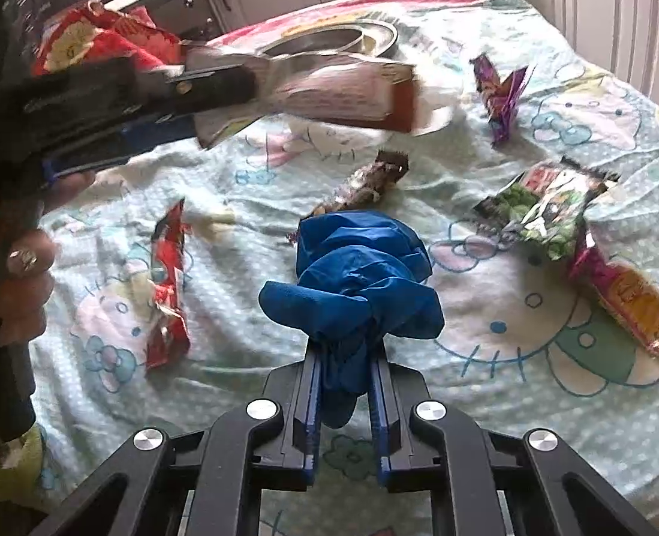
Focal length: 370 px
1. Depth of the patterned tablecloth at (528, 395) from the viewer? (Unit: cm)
12.2
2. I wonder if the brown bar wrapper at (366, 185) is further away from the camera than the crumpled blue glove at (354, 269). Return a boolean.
True
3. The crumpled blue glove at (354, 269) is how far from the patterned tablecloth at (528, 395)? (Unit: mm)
85
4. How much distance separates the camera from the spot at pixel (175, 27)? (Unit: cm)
124.7
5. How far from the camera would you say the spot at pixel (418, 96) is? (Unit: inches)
5.5
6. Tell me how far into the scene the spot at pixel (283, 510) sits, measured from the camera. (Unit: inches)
4.7
